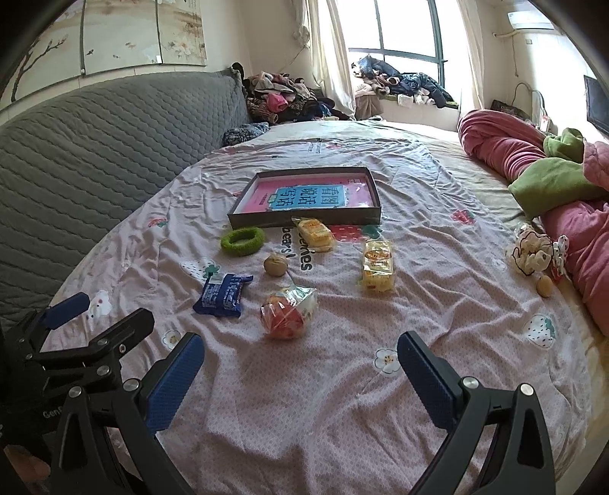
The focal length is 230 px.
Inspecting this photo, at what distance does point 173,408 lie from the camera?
0.068 m

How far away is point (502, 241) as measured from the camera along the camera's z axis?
330mm

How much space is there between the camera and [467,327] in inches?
8.62

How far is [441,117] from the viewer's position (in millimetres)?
2095

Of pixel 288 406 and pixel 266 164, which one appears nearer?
pixel 288 406

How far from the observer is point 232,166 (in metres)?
0.775

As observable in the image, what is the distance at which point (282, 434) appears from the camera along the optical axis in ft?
0.553

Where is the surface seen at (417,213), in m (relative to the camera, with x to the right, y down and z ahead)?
(0.231, -0.105, 0.420)

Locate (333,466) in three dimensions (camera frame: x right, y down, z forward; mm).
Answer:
(26, 168, 141)

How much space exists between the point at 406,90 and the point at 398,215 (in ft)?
9.089

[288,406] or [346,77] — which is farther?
[346,77]

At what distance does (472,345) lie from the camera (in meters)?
0.201

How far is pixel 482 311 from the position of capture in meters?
0.226

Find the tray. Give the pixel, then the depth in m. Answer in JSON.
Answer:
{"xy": [375, 194], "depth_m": 0.469}

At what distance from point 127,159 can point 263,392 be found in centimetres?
90.0

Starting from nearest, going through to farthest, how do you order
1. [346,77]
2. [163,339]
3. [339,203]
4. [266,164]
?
[163,339], [339,203], [266,164], [346,77]

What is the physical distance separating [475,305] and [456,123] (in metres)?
3.175

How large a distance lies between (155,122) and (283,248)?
0.915 metres
